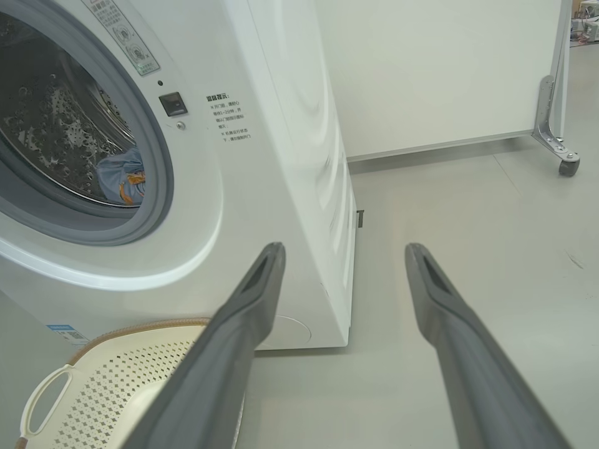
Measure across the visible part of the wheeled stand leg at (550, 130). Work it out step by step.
Physical span: about 25.5 cm
Edges: (539, 93), (565, 175)
Span in pixels = sqrt((565 - 539)^2 + (175 - 93)^2) = 86 px
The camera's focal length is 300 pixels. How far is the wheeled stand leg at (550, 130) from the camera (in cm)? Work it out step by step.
Distance from the camera = focal length * physical span / span in pixels = 300 * 25.5 / 86 = 89.0 cm
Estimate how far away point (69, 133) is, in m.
0.644
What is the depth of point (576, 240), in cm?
66.8
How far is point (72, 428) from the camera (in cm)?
46.9
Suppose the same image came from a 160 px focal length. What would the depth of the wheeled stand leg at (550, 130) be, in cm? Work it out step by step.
Distance from the camera = focal length * physical span / span in pixels = 160 * 25.5 / 86 = 47.4 cm
